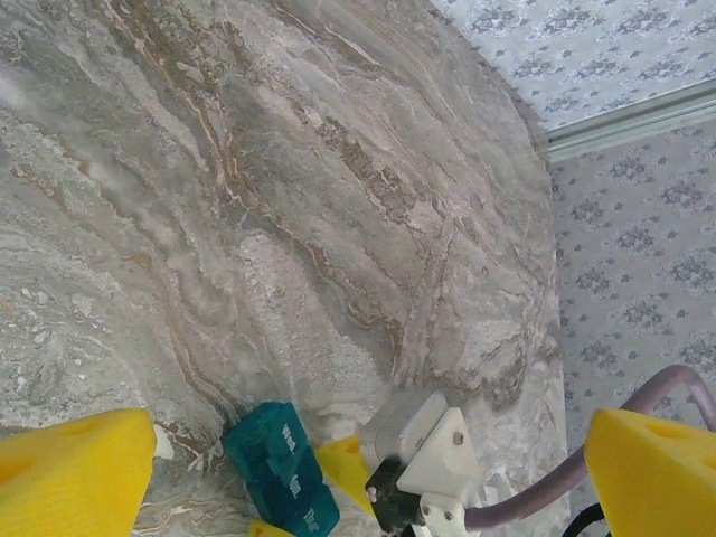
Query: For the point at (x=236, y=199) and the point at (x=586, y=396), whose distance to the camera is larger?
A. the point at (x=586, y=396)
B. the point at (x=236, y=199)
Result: A. the point at (x=586, y=396)
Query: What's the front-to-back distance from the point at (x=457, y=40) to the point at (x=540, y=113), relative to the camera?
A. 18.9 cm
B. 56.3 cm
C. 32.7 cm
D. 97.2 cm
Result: A. 18.9 cm
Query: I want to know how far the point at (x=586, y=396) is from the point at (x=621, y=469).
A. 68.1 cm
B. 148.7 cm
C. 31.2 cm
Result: A. 68.1 cm
